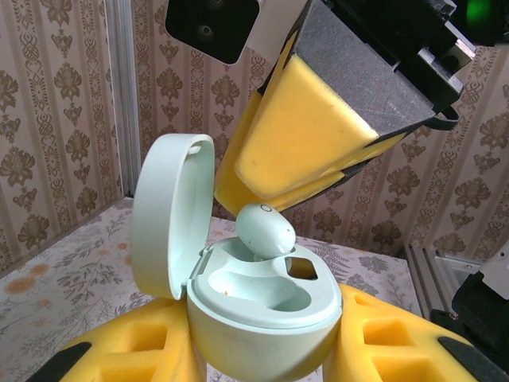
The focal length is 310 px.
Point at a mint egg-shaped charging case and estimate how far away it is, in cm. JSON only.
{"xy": [264, 317], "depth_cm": 6.2}
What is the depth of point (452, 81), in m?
0.115
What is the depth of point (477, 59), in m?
0.556
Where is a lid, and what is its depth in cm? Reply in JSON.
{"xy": [173, 196], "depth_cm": 5.7}
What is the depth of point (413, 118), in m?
0.099
